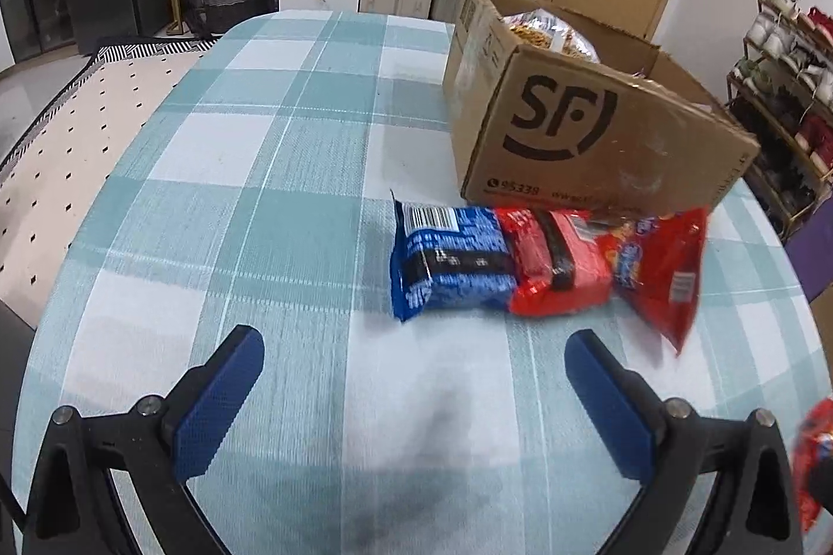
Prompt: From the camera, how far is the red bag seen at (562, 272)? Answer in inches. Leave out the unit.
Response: 6.1

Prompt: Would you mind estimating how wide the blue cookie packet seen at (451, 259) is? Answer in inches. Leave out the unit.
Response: 2.3

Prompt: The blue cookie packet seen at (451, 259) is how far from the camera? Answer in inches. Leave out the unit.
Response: 6.3

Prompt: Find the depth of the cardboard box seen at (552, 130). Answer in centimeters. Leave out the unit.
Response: 16.7

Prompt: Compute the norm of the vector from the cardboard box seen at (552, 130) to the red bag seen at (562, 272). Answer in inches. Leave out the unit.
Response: 2.8

